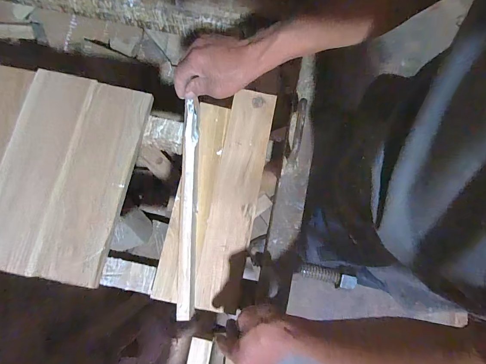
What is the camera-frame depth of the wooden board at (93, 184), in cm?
59.3
